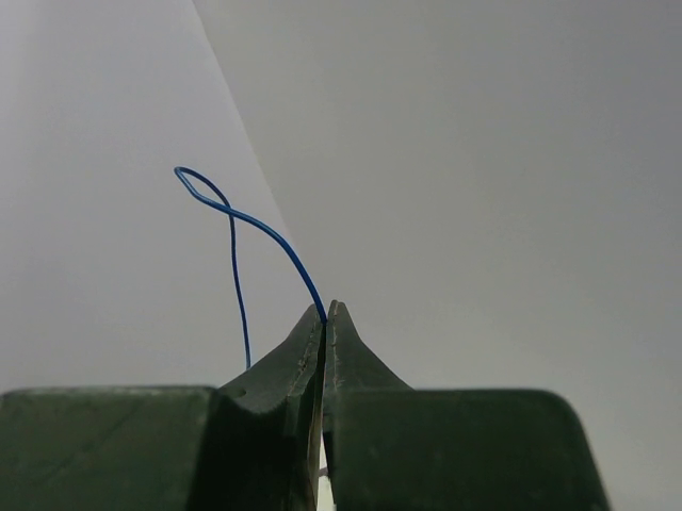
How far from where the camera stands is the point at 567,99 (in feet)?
1.183

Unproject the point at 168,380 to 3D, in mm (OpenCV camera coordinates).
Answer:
(-297, 208, 714)

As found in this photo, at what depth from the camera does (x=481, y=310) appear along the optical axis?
0.559 metres

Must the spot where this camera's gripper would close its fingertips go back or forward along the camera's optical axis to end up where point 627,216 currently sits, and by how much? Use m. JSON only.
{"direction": "forward", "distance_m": 0.222}

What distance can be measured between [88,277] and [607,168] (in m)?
0.677

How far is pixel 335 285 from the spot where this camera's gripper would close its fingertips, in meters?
0.664

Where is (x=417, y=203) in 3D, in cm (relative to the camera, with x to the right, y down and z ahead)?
(9.7, -7.1, 55.0)

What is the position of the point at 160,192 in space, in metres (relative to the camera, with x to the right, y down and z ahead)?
(-0.298, -0.108, 0.684)

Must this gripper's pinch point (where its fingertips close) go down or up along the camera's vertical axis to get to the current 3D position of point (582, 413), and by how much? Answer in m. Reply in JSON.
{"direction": "down", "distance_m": 0.174}

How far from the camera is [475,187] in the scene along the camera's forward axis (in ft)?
1.549

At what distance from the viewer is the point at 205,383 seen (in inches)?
29.73

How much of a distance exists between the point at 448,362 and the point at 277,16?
22.39 inches

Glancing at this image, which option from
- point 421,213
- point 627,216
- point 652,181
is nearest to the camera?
point 652,181

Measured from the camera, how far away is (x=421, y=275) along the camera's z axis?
2.007 feet

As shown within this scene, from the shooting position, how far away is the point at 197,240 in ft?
2.390

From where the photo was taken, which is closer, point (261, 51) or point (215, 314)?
point (261, 51)

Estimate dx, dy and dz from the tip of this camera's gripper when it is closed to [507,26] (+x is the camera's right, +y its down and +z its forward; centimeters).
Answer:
(15.1, -22.4, 21.8)

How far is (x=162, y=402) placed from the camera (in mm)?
33

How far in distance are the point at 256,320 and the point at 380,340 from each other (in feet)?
0.790

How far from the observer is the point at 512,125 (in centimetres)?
40.7

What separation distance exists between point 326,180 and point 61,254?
40.6cm

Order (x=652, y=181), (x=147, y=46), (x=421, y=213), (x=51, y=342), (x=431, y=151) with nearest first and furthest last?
(x=652, y=181) → (x=431, y=151) → (x=421, y=213) → (x=51, y=342) → (x=147, y=46)

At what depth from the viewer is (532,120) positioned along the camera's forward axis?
1.284 feet

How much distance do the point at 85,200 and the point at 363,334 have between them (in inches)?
20.69

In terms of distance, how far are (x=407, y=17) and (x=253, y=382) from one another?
45.5 centimetres

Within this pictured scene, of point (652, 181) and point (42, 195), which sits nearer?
point (652, 181)

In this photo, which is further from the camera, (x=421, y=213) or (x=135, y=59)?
(x=135, y=59)
